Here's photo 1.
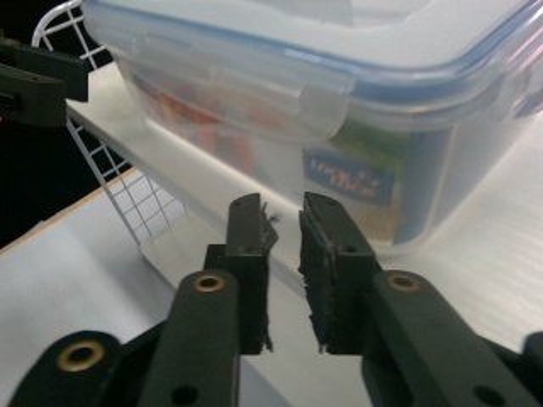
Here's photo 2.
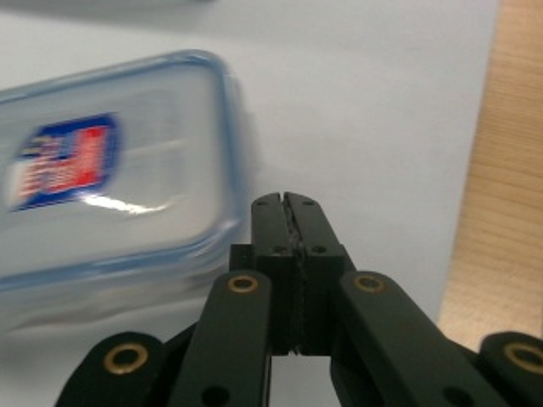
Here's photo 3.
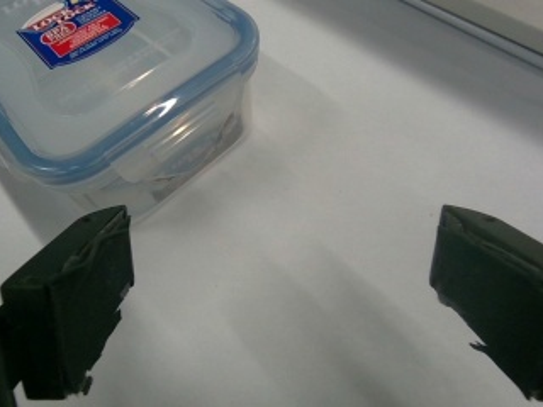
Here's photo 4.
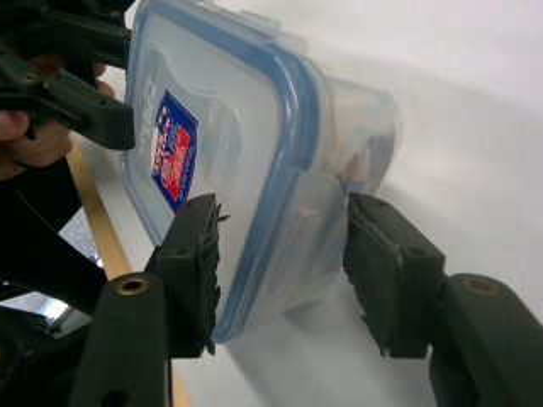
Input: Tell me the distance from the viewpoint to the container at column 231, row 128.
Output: Approx. 99 millimeters.
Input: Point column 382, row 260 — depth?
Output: Approx. 77 millimeters.
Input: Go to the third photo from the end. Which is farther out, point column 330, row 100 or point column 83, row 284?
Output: Point column 330, row 100.
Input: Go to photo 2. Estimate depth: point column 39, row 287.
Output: Approx. 144 millimeters.
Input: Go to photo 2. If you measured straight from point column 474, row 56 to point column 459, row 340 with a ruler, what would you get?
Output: Approx. 148 millimeters.
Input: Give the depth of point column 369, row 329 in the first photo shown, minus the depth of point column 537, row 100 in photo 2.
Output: -125 millimeters.
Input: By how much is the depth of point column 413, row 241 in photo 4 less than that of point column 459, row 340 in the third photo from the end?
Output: 70 millimeters.
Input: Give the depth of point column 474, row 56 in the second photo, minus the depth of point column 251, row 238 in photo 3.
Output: 59 millimeters.
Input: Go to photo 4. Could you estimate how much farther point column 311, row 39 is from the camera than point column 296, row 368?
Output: Approx. 75 millimeters.
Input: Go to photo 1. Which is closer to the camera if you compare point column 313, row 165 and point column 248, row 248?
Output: Point column 248, row 248.
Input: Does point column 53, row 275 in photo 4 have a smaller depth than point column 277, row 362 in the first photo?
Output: No.
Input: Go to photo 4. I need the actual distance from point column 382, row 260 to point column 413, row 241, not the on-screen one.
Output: Approx. 7 millimeters.
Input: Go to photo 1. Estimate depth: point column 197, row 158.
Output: Approx. 183 millimeters.
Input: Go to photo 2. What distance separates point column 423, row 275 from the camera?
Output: Approx. 146 millimeters.
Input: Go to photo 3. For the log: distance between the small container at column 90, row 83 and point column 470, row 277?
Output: Approx. 121 millimeters.
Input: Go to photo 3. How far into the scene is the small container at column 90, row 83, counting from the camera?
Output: Approx. 116 millimeters.
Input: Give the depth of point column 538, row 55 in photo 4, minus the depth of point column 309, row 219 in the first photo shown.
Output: 46 millimeters.
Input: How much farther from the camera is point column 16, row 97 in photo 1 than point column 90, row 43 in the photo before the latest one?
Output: 44 millimeters.
